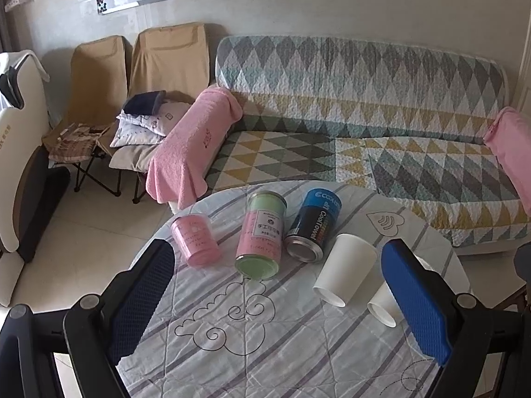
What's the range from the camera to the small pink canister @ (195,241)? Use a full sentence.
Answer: The small pink canister @ (195,241) is at a depth of 16.1 inches.
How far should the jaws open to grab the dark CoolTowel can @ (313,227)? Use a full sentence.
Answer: From the image, the width of the dark CoolTowel can @ (313,227) is estimated at 2.3 inches.
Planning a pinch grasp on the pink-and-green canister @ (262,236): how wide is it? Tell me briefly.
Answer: The width of the pink-and-green canister @ (262,236) is 2.5 inches.
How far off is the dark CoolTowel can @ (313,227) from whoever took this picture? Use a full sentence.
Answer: From the lens, the dark CoolTowel can @ (313,227) is about 16.6 inches away.
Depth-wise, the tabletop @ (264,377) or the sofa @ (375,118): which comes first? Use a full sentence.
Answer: In this photo, of the tabletop @ (264,377) and the sofa @ (375,118), the one closer to the camera is the tabletop.
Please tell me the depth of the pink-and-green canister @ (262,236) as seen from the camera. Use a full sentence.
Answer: The photo places the pink-and-green canister @ (262,236) at a depth of 16.0 inches.
